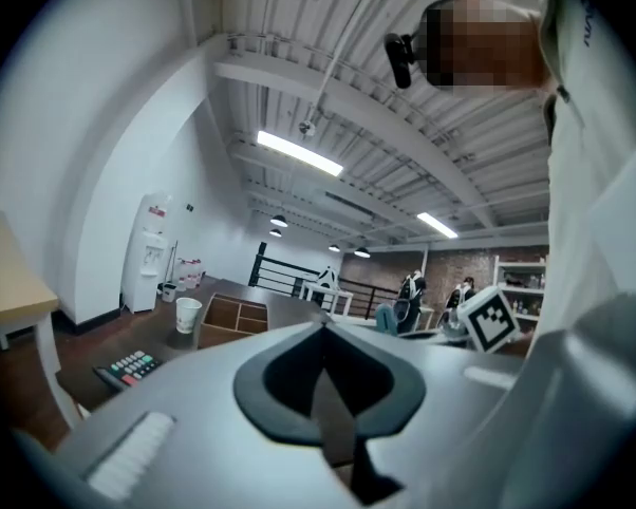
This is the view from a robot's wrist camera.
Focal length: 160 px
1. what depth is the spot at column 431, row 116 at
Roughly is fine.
1.3 m
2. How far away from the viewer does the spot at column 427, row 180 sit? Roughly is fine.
2.4 m
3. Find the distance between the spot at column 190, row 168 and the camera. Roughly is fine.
1.8 m
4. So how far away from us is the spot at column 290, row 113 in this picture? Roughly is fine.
1.9 m
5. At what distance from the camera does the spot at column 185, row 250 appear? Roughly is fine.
2.4 m
